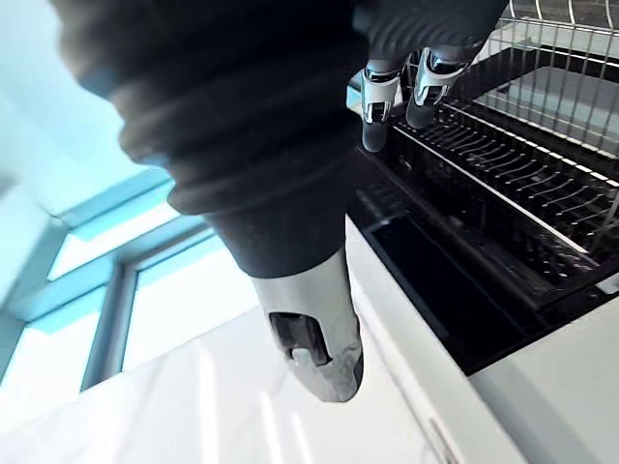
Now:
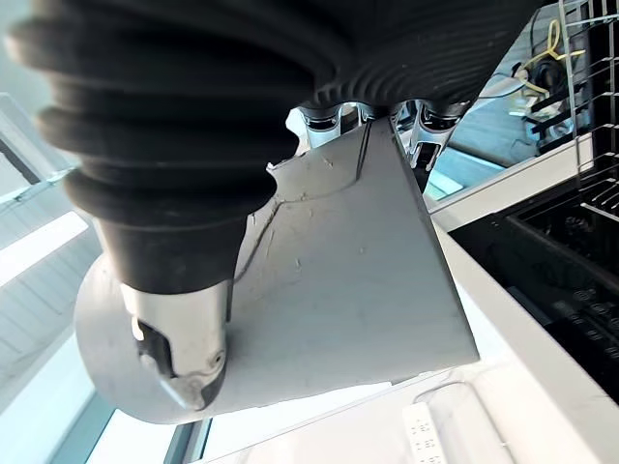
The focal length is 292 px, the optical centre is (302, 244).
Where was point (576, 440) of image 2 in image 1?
hidden
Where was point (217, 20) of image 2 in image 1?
on the gripper
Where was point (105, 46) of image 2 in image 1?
on the gripper
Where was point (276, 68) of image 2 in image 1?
on the gripper
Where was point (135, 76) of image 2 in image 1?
on the gripper
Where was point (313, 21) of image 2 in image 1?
on the gripper
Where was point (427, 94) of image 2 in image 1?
on the gripper
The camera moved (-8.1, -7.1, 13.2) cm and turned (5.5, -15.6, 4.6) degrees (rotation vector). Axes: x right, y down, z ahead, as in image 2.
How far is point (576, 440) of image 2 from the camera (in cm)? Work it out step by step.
In image 1: hidden, so can't triangulate
Depth ~ 25.0 cm
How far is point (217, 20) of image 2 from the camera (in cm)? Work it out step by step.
In image 1: it moves with the camera, so can't triangulate
Depth ~ 3.7 cm
